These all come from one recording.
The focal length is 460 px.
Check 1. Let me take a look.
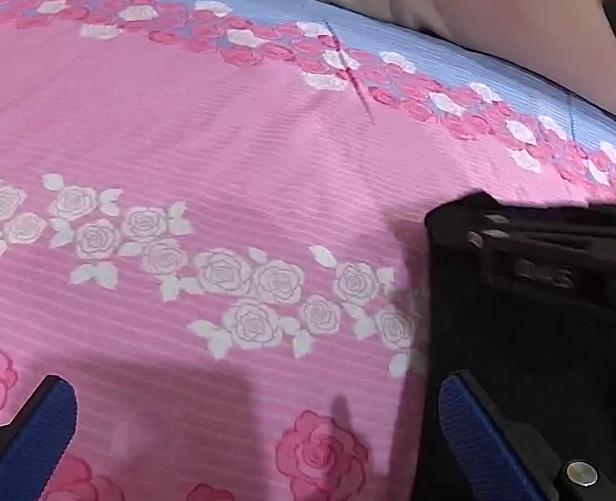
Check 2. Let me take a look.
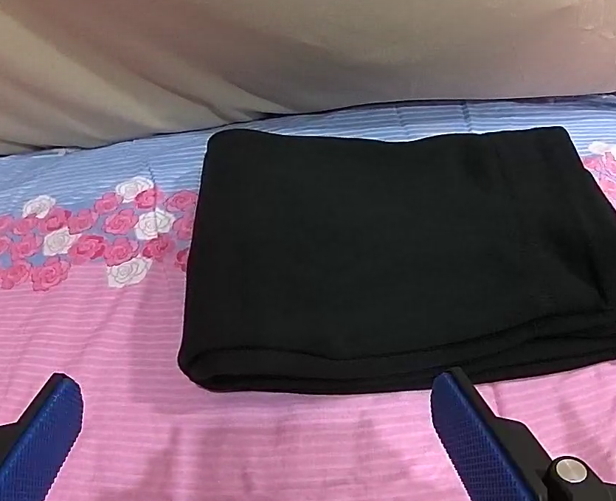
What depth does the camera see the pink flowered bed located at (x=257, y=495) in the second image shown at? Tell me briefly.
Maybe 0.191 m.
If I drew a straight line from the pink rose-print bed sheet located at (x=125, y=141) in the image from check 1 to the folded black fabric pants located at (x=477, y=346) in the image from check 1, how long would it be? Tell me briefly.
That's roughly 0.210 m.
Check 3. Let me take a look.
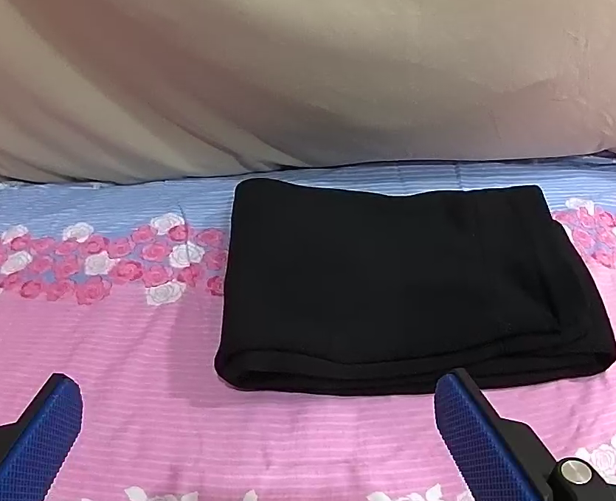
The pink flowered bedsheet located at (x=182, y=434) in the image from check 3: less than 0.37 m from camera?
Yes.
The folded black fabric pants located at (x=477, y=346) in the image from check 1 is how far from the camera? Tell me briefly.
Roughly 0.199 m.
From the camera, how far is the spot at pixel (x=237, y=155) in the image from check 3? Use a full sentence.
The spot at pixel (x=237, y=155) in the image from check 3 sits about 0.477 m away.
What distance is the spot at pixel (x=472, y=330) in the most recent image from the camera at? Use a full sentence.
The camera is 0.279 m from the spot at pixel (x=472, y=330) in the most recent image.
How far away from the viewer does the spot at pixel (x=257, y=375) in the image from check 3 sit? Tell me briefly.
0.281 m or so.
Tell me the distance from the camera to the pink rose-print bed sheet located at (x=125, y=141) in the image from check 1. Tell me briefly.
I'd estimate 0.233 m.
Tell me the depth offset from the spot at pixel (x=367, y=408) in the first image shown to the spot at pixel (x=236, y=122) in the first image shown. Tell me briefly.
It's 0.097 m farther away.
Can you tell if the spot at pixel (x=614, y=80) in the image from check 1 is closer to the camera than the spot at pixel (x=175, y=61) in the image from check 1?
No.
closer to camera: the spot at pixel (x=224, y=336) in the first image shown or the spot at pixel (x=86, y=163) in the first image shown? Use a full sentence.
The spot at pixel (x=224, y=336) in the first image shown sits closer.
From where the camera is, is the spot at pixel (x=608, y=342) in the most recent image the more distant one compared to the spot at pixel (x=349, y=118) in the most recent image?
No.
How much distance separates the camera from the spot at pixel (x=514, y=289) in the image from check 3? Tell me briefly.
Roughly 0.296 m from the viewpoint.
